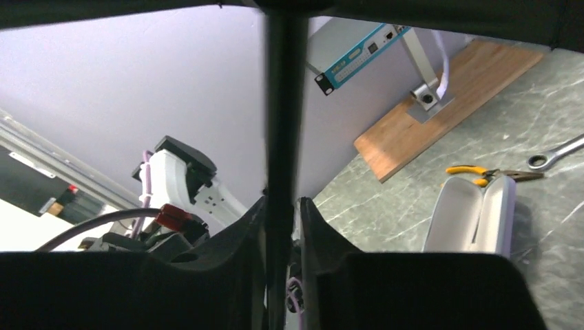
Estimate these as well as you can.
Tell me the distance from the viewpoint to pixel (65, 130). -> Around 28.2 inches
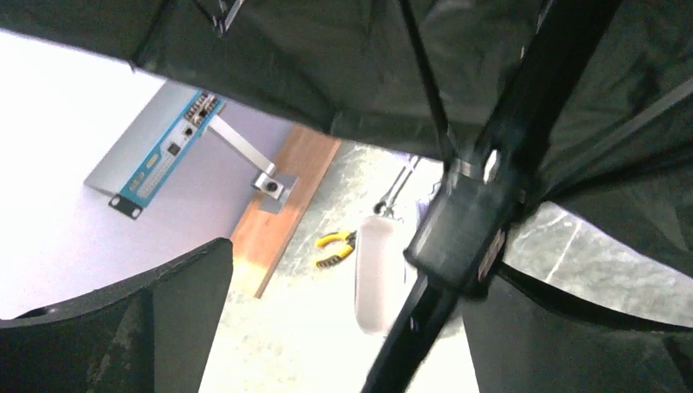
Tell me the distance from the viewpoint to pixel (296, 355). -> Around 24.0 inches
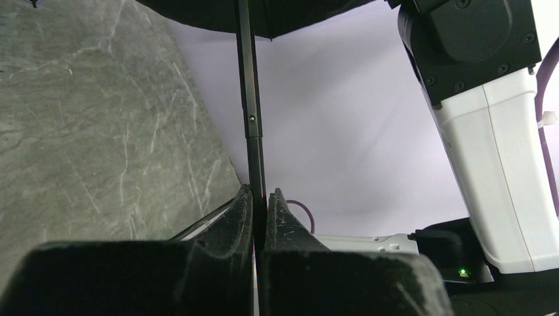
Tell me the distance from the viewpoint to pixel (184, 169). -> Around 20.4 inches
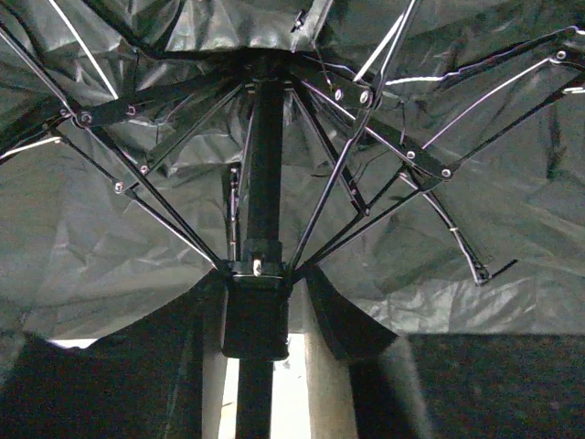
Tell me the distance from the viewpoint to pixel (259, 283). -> Around 5.0 inches
